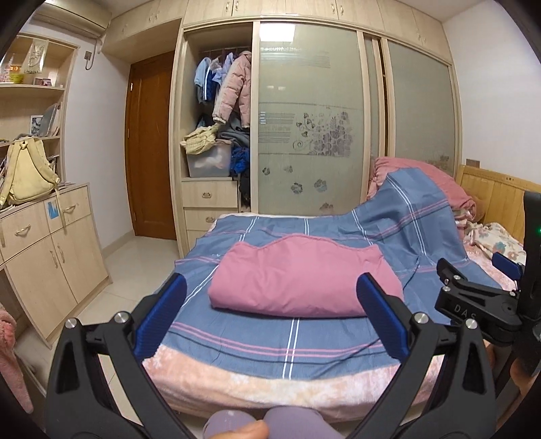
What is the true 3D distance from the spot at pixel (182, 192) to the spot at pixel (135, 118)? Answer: 1.13 m
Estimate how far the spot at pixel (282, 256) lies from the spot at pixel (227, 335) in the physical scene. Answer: 0.29 m
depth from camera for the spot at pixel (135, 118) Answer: 1.65 m
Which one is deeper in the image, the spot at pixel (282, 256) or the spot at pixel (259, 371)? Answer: the spot at pixel (282, 256)
